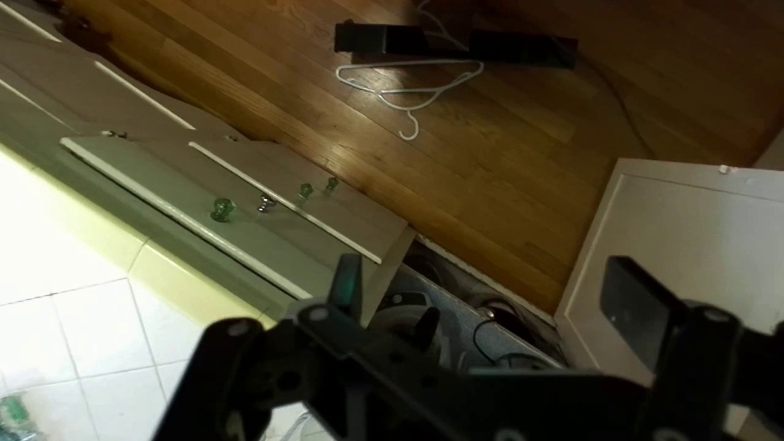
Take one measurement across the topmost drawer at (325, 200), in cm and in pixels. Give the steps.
Physical size ~ 45.5 cm
Opposite edges: (230, 141), (394, 243)
Size in pixels = sqrt((394 - 230)**2 + (243 - 141)**2) = 193 px
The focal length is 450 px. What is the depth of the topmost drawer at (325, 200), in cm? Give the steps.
Depth = focal length * physical size / size in pixels = 450 * 45.5 / 193 = 106.1 cm
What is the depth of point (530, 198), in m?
1.30
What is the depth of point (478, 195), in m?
1.32
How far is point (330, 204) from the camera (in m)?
1.03
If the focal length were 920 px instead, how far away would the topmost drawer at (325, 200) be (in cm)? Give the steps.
Depth = focal length * physical size / size in pixels = 920 * 45.5 / 193 = 216.9 cm
